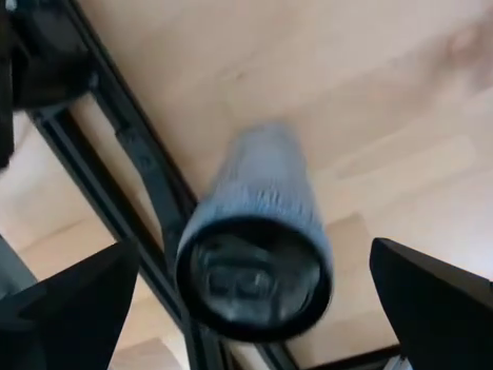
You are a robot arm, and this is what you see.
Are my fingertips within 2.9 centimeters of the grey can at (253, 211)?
yes
